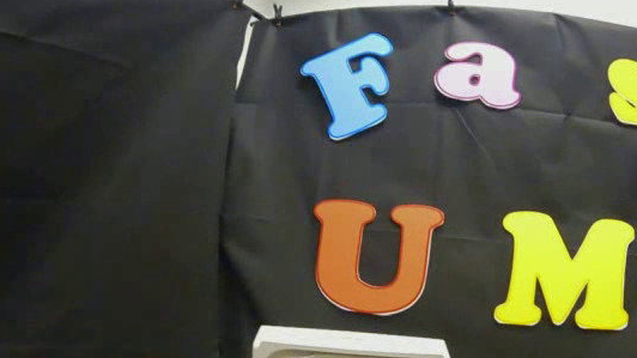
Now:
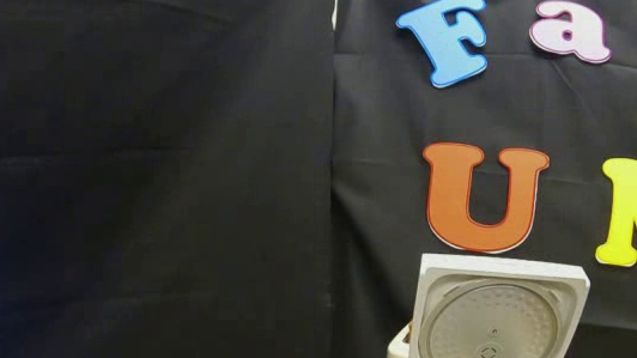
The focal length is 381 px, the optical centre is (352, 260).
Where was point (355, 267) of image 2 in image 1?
[243, 324]
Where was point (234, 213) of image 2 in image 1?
[117, 266]
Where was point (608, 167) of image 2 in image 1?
[510, 221]
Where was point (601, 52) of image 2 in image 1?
[509, 96]
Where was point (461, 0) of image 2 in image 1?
[368, 45]
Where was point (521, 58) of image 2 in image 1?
[423, 106]
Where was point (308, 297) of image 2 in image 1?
[196, 353]
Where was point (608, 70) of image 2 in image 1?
[516, 115]
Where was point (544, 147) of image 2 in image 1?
[440, 203]
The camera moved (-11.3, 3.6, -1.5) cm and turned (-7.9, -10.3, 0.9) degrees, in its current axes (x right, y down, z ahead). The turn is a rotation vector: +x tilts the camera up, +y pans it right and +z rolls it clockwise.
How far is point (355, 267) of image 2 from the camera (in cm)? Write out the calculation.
Same point in image 1: (243, 324)
Lens distortion: too large to triangulate
Depth ≈ 103.4 cm
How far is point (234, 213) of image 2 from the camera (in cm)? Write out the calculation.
Same point in image 1: (117, 266)
Lens distortion: too large to triangulate
Depth ≈ 80.8 cm
